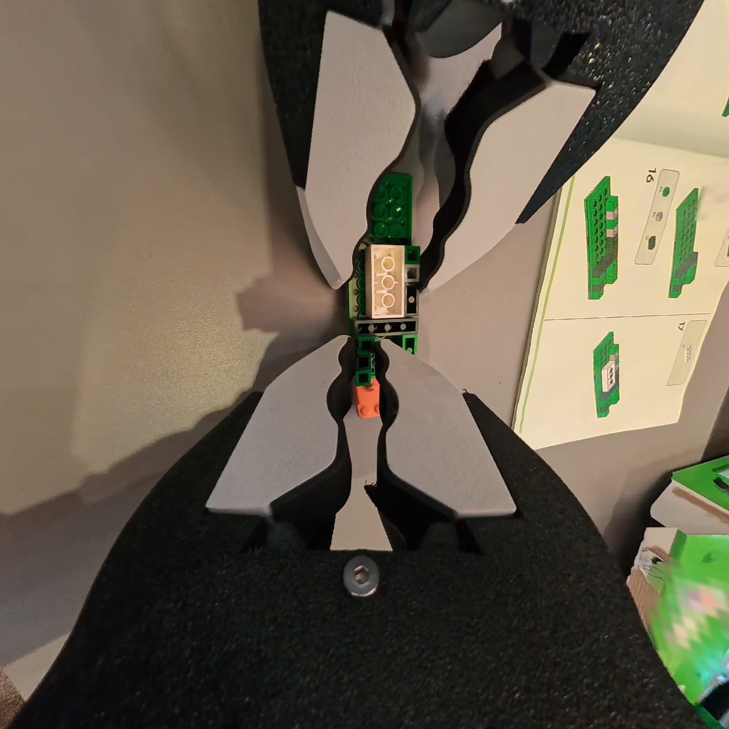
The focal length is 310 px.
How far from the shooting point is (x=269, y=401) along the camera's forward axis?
9.1cm

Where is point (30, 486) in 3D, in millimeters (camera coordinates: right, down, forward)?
(-155, 57, 142)

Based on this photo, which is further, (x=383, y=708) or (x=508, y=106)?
(x=508, y=106)

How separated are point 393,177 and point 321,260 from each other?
53 millimetres

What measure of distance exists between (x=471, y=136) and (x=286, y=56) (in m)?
0.053

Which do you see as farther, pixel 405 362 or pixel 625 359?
pixel 625 359

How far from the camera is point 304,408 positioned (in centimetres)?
8.9

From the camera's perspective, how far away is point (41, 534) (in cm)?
15.0

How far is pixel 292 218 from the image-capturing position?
0.456ft

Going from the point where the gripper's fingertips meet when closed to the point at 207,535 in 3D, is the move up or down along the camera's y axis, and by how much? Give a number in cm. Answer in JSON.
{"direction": "down", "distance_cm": 4.2}

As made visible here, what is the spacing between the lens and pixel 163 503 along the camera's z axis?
64mm

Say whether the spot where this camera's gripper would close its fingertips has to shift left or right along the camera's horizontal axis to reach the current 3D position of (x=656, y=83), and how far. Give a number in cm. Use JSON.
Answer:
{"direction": "right", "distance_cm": 14.7}

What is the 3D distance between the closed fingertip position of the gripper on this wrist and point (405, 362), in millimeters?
38

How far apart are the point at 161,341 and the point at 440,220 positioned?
5.23 inches

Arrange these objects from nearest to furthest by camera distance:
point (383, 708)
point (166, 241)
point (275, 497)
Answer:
point (383, 708) < point (275, 497) < point (166, 241)

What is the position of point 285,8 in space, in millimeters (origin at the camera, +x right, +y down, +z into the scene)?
(-17, -76, 65)

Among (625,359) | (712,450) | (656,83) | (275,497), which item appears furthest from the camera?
(712,450)

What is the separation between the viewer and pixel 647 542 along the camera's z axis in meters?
0.260

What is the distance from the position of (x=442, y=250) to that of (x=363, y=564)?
110 millimetres

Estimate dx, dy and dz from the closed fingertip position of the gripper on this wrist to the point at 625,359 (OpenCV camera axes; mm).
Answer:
(195, 6, 86)

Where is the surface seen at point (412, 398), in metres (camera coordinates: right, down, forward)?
(0.015, 0.010, 0.093)

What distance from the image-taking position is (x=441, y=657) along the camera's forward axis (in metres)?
0.041

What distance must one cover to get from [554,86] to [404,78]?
3.9cm

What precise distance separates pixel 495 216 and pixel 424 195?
5.5 centimetres

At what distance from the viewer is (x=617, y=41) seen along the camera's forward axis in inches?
2.83

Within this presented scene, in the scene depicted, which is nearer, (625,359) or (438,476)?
(438,476)

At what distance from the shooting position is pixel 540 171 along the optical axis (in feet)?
0.318
